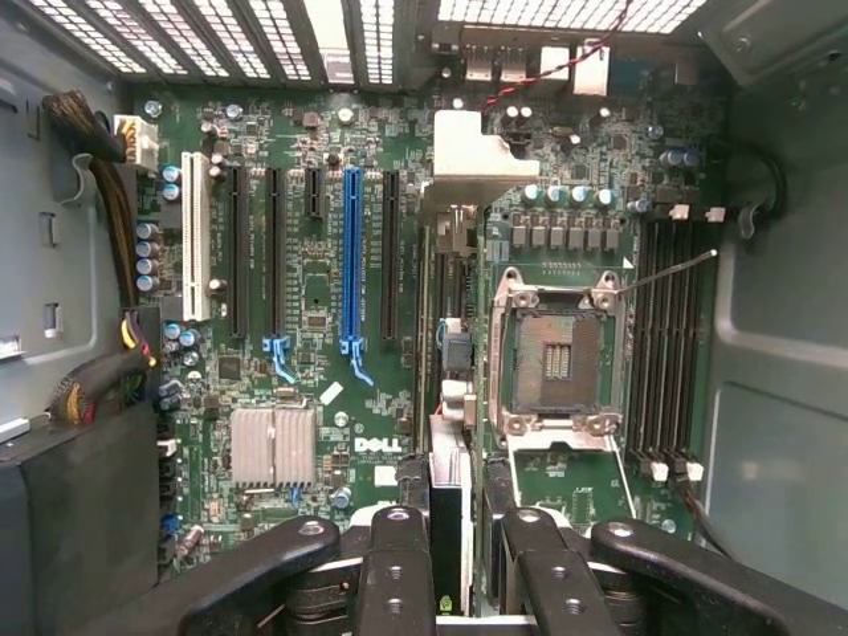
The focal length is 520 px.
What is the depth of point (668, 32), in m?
0.246
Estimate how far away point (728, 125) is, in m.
0.291
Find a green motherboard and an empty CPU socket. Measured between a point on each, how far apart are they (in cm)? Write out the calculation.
Green motherboard: at (319, 333), depth ≈ 28.7 cm
Empty CPU socket: at (557, 350), depth ≈ 29.4 cm
Difference in the image plane ≈ 13.3 cm
Depth difference = 29.4 − 28.7 = 0.7 cm
Total distance = √(difference in the image plane² + depth difference²) = √(13.3² + 0.7²) = 13.3 cm
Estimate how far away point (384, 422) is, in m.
0.294
